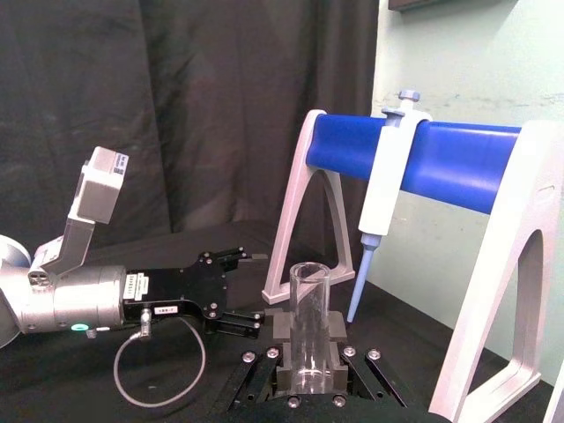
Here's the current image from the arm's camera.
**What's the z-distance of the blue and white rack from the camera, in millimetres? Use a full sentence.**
The z-distance from the camera to the blue and white rack is 250 millimeters.

